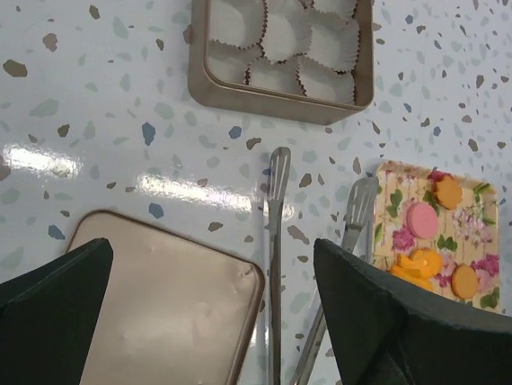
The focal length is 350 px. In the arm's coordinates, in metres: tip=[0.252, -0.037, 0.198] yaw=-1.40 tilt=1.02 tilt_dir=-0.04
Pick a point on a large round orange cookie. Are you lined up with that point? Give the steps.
Large round orange cookie: pixel (464, 280)
Where the gripper would land if lowered straight down: (151, 239)
Error right in the picture ~ 0.394 m
Error up in the picture ~ -0.052 m
Picture right, in the arm's axes = (cos(yaw), sin(yaw)) = (cos(-1.40), sin(-1.40)) = (0.170, -0.985)
Picture up, in the arm's axes = (-sin(yaw), cos(yaw)) = (0.985, 0.170)
Move = error right * picture right + error up * picture up = 0.394 * (0.170, -0.985) + (-0.052) * (0.985, 0.170) = (0.016, -0.397) m
Goal = tip + move = (0.252, -0.037) + (0.016, -0.397) = (0.268, -0.434) m
Length of the move = sqrt(0.016**2 + (-0.397)**2) = 0.397 m
Lined up (within 0.02 m)? 0.397 >= 0.02, so no
